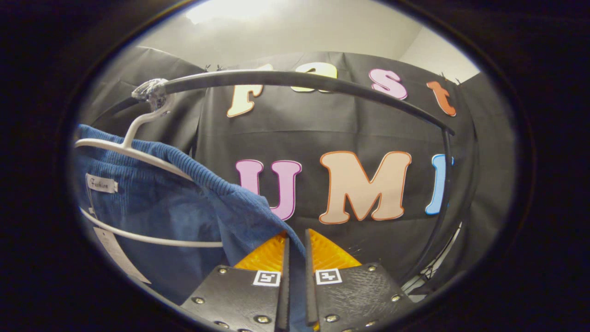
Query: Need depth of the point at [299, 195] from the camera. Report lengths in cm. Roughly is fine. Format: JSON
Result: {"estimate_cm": 54}
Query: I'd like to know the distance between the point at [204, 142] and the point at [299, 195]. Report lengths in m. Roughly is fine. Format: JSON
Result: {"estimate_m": 0.59}
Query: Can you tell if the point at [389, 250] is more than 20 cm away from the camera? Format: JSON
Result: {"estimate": true}
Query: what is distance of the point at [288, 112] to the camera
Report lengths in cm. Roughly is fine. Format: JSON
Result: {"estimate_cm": 59}
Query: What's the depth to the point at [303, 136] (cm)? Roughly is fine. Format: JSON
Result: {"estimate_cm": 55}
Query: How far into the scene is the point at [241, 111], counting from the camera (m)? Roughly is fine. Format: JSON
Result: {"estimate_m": 0.65}
